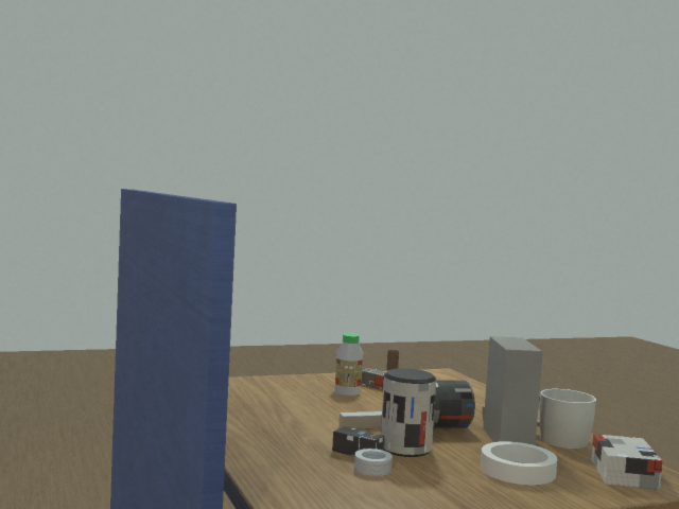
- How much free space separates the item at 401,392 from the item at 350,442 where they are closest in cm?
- ~1.0 centimetres
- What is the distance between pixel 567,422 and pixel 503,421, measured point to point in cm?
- ~10.2 centimetres
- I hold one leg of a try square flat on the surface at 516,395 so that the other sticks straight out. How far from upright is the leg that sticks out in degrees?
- ~90 deg
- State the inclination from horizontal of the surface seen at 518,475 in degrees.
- ~90 deg
